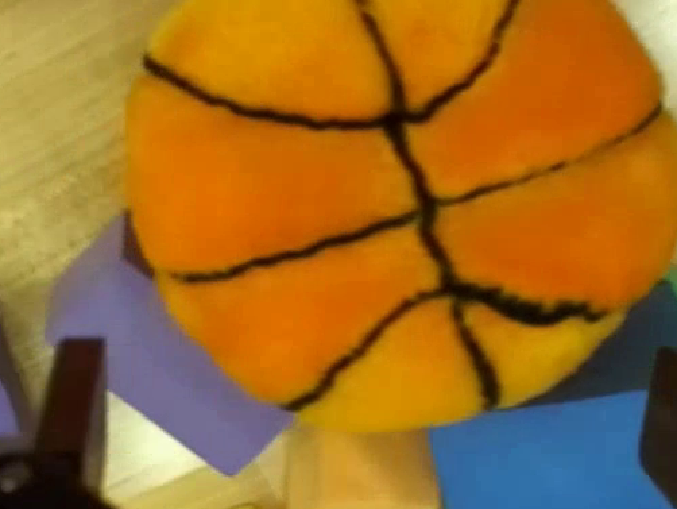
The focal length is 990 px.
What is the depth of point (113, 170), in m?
0.31
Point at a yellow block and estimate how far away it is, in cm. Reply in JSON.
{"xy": [360, 477], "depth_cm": 29.5}
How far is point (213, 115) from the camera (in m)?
0.22
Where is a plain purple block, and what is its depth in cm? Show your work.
Pixel: (169, 380)
Edges: (73, 262), (242, 467)
Span in the image = √((242 - 73)² + (467 - 262)²) = 266 px
Real span ≈ 8.1 cm
Depth = focal length · real span / span in the image = 990 · 8.1 / 266 = 30.1 cm
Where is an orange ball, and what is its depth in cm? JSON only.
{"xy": [407, 159], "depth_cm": 20.7}
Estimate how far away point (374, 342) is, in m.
0.22
